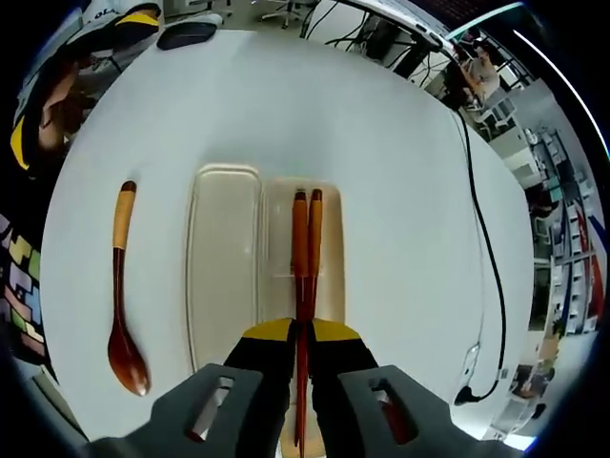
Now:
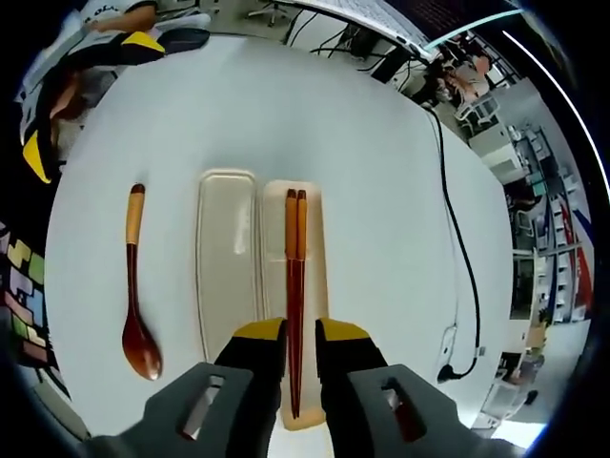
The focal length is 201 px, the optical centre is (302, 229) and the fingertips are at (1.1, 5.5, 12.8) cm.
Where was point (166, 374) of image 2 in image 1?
[154, 390]
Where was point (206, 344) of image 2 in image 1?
[197, 361]
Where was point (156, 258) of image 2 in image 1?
[145, 263]
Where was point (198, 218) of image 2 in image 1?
[191, 218]
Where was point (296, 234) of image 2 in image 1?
[308, 240]
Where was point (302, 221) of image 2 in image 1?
[316, 224]
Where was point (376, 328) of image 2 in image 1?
[389, 344]
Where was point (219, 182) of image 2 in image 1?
[218, 179]
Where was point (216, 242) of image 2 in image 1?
[212, 246]
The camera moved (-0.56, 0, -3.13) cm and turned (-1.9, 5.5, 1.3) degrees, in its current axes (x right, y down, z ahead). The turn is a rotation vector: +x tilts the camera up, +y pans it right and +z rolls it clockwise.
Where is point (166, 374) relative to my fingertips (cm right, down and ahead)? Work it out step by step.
Same point in image 1: (154, 390)
Lens distortion: too large to triangulate
Depth by eye: about 11.6 cm
Right of the camera: about -12.6 cm
Down from the camera: about 13.4 cm
Offset = (right, down, depth) - fingertips = (-12.6, 13.4, 11.6) - (1.1, 5.5, 12.8) = (-13.7, 7.9, -1.2) cm
If I closed now, would that point be between the fingertips? no
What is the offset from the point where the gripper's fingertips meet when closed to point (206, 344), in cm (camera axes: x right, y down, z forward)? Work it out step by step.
Same point in image 1: (197, 361)
Lens distortion: too large to triangulate
Depth by eye: about 13.7 cm
Right of the camera: about -8.2 cm
Down from the camera: about 9.9 cm
Offset = (right, down, depth) - fingertips = (-8.2, 9.9, 13.7) - (1.1, 5.5, 12.8) = (-9.3, 4.4, 0.9) cm
If I closed now, would that point be between the fingertips? no
